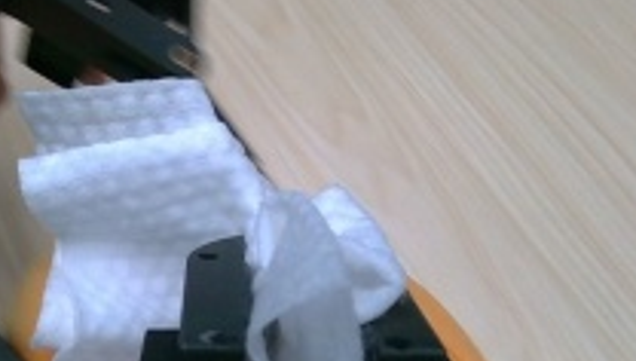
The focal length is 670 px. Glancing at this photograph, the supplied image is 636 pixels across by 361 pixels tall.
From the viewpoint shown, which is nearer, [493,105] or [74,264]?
[74,264]

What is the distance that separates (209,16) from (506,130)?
16.0 cm

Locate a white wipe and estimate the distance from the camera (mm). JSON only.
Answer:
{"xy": [181, 230], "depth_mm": 114}

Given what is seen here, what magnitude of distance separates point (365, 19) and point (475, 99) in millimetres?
74

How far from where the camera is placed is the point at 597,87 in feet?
1.250

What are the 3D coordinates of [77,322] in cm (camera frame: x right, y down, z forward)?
(-4.0, 2.3, 10.4)

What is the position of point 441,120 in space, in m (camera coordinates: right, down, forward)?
(0.058, -0.028, 0.340)

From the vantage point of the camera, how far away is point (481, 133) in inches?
13.39

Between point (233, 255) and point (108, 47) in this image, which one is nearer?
point (233, 255)

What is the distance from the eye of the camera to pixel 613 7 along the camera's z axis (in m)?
0.432

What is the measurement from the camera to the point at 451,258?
288 millimetres

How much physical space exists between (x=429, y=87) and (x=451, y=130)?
0.095 feet

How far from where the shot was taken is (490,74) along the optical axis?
14.58 inches

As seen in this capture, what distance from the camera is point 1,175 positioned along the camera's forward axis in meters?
0.263

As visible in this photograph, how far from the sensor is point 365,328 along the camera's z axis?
0.083 m

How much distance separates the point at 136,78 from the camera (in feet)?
0.503

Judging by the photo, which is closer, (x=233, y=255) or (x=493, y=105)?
(x=233, y=255)

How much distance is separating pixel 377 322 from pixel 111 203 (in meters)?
0.052
